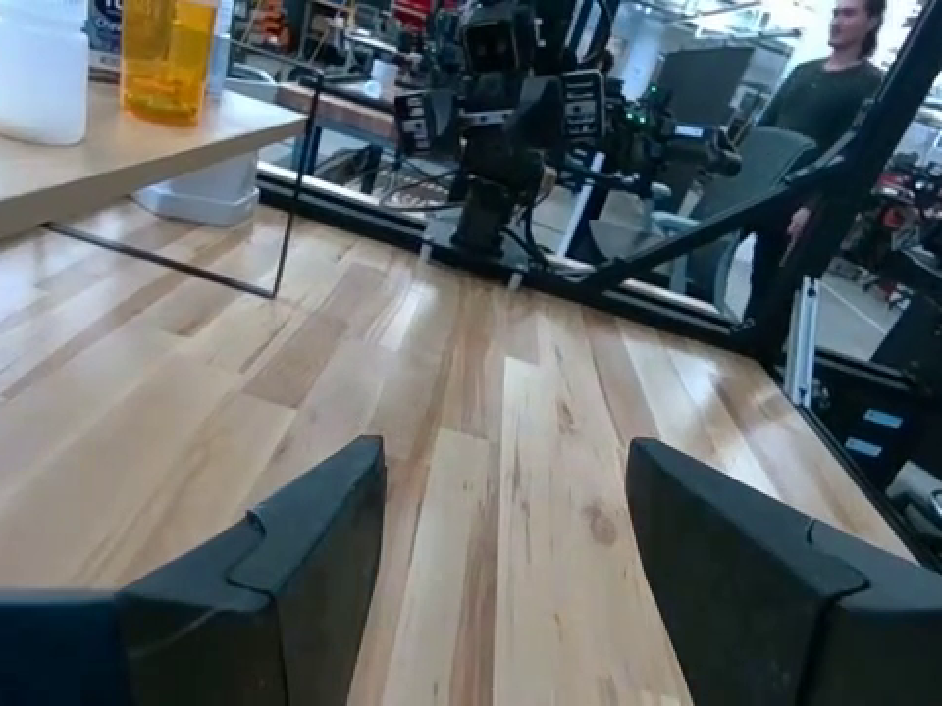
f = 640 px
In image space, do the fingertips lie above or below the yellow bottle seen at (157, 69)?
The fingertips appear below the yellow bottle seen at (157, 69) in the picture.
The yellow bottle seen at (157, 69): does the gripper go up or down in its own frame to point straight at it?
Shift up.
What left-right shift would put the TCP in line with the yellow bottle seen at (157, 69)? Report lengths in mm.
About 160 mm to the left, I think.
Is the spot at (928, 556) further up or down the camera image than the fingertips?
The spot at (928, 556) is further down in the camera image.
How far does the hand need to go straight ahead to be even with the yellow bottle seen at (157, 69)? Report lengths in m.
It's 0.242 m.
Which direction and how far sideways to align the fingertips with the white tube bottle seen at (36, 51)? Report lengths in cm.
From here, 16.0 cm to the left.
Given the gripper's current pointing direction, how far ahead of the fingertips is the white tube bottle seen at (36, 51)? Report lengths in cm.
Around 14.7 cm forward.
